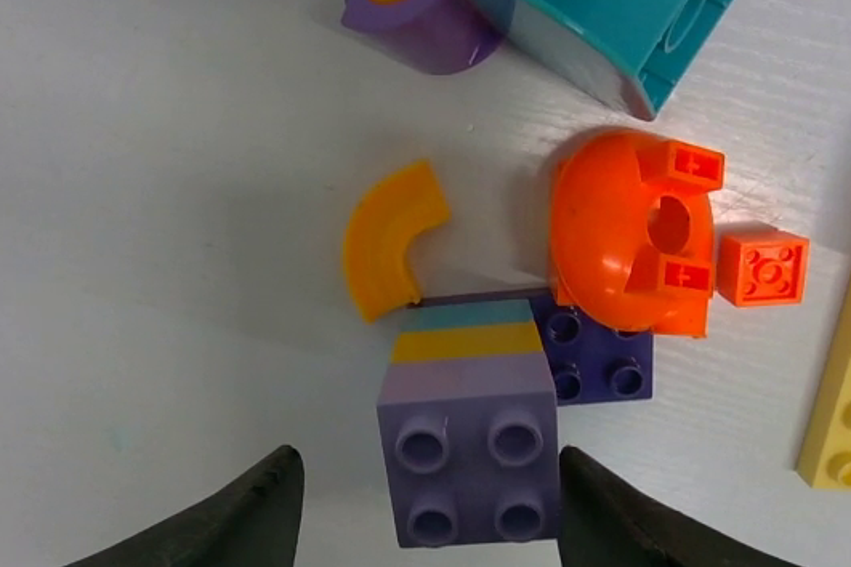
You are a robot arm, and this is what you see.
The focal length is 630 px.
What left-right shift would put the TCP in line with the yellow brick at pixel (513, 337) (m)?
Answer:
right: 0.019m
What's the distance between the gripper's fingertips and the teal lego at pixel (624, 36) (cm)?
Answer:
approximately 9.5cm
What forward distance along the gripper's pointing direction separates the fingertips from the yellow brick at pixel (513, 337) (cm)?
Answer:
approximately 1.1cm
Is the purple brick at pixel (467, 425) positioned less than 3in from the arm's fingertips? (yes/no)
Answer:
yes
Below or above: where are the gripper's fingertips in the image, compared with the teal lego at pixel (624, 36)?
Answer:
below
